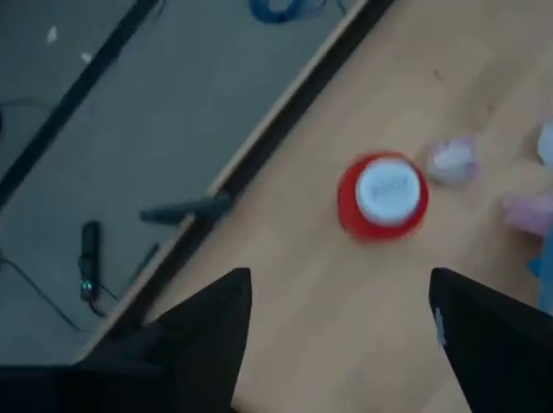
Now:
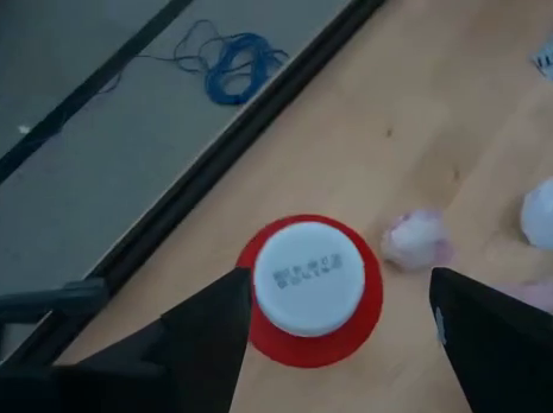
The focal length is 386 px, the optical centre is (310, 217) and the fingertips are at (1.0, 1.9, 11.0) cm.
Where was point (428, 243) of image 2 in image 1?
[462, 165]
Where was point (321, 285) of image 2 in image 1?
[395, 196]
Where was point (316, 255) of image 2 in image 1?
[393, 178]
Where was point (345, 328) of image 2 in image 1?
[406, 220]
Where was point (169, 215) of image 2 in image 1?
[270, 144]
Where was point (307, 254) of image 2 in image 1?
[389, 178]
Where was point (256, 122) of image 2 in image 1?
[329, 71]
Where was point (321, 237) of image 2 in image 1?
[397, 169]
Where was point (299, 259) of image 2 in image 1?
[384, 180]
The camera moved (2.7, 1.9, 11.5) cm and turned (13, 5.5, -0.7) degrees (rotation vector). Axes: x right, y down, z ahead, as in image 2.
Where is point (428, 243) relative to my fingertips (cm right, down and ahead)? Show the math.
Match in image 1: (462, 165)
Lens distortion: small, but the parallax is too slight for a reliable depth
Depth ≈ 28.3 cm
Right of the camera = (x − centre x) × depth / focal length = (428 − 310) × 28.3 / 386 = 8.7 cm
Down from the camera = (y − centre y) × depth / focal length = (243 − 217) × 28.3 / 386 = 1.9 cm
Offset = (right, down, depth) − fingertips = (8.7, 1.9, 28.3) − (1.0, 1.9, 11.0) = (7.7, 0.0, 17.3) cm
Between the fingers? no
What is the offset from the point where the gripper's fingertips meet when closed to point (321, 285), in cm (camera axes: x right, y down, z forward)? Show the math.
Match in image 1: (395, 196)
Lens distortion: small
Corrected for the turn = (395, 196) rotated by (-13, -5.5, 0.7) degrees = (357, 285)
Disparity in x = 357 − 321 = 36 px
Pixels from centre = 357 − 310 = 47 px
Depth = (focal length × move right − pixels from centre × move ahead) / disparity = (386 × 2.7 − 47 × 11.5) / 36 = (1042.2 − 540.5) / 36 = 501.7 / 36 = 13.9 cm
Right of the camera = (x − centre x) × depth / focal length = (321 − 310) × 13.9 / 386 = 0.4 cm
Down from the camera = (y − centre y) × depth / focal length = (285 − 217) × 13.9 / 386 = 2.4 cm
Offset = (right, down, depth) − fingertips = (0.4, 2.4, 13.9) − (1.0, 1.9, 11.0) = (-0.6, 0.5, 2.9) cm
Between the fingers? no
